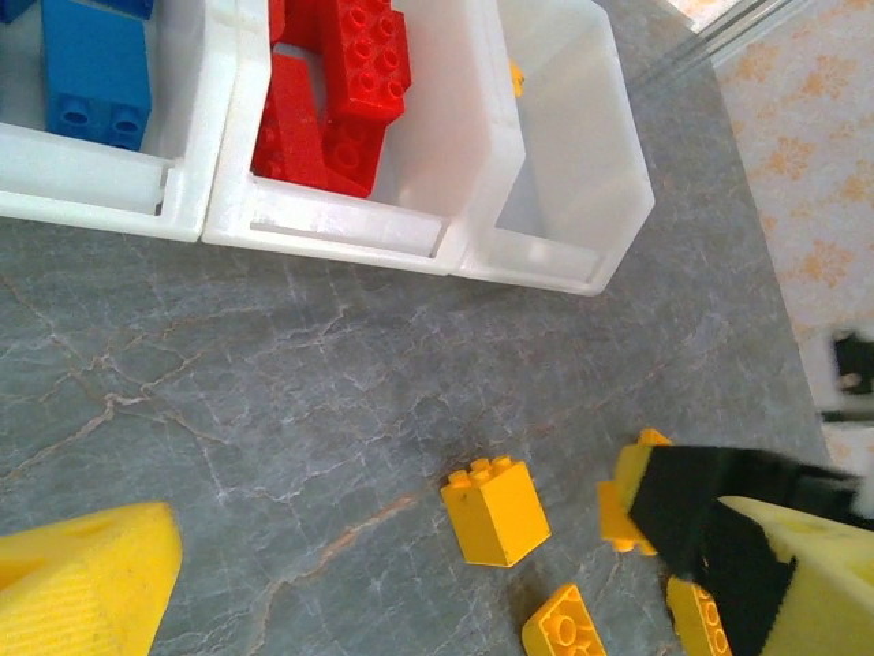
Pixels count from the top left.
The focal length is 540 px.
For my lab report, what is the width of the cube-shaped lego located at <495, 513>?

Approx. 4.4 cm.

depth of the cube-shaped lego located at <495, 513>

Approx. 24.3 cm.

